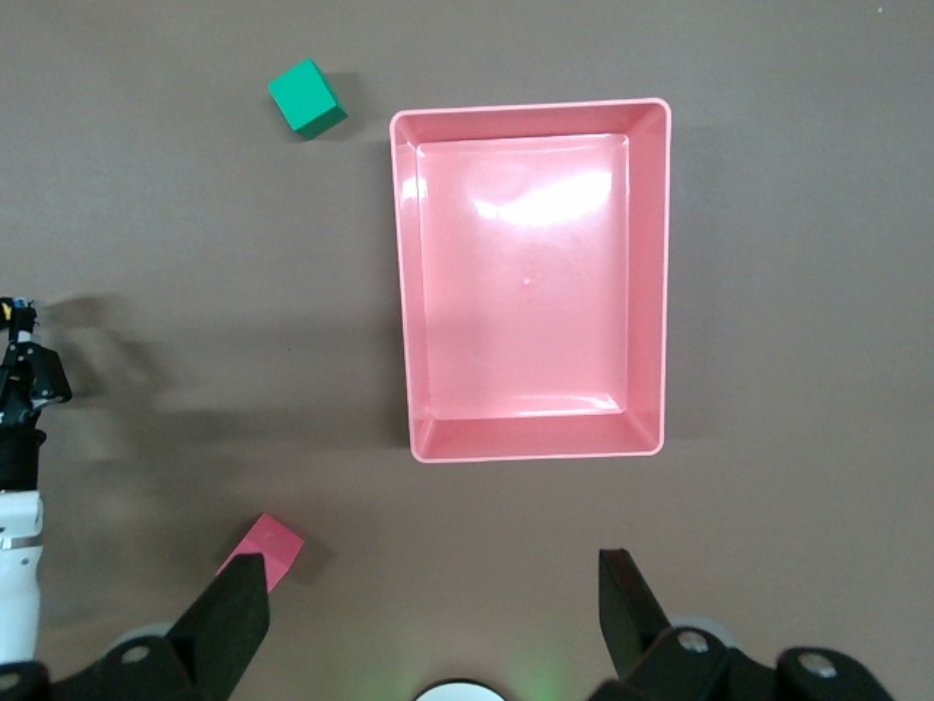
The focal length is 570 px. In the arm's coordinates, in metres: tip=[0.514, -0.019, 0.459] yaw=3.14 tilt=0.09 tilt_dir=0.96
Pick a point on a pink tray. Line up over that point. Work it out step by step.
Pink tray: pixel (650, 278)
Spot straight below the gripper: (477, 329)
Error right in the picture: about 0.166 m
Error up in the picture: about 0.056 m
Picture right, in the arm's axes = (cos(yaw), sin(yaw)) = (cos(3.14), sin(3.14)) = (-1.000, 0.002)
Picture up, in the arm's axes = (-sin(yaw), cos(yaw)) = (-0.002, -1.000)
Move = error right * picture right + error up * picture up = 0.166 * (-1.000, 0.002) + 0.056 * (-0.002, -1.000) = (-0.166, -0.056) m
Goal = tip + move = (0.514, -0.019) + (-0.166, -0.056) = (0.348, -0.075) m
Length of the move = sqrt((-0.166)^2 + (-0.056)^2) = 0.175 m
Lined up to begin with (within 0.02 m)? 0.175 >= 0.02, so no
